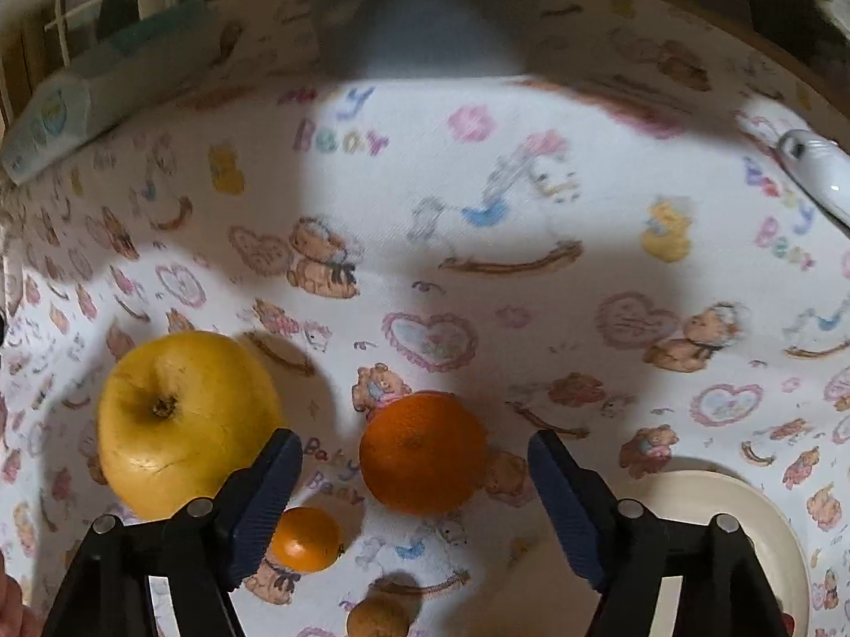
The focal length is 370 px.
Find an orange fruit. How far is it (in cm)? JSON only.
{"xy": [423, 454], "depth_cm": 12.7}
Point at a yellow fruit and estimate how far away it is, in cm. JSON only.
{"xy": [187, 411], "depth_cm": 10.5}
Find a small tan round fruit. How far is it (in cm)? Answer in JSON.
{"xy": [377, 624], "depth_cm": 10.0}
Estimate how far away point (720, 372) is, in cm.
10.3
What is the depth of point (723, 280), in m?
0.078
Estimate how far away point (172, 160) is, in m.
0.102
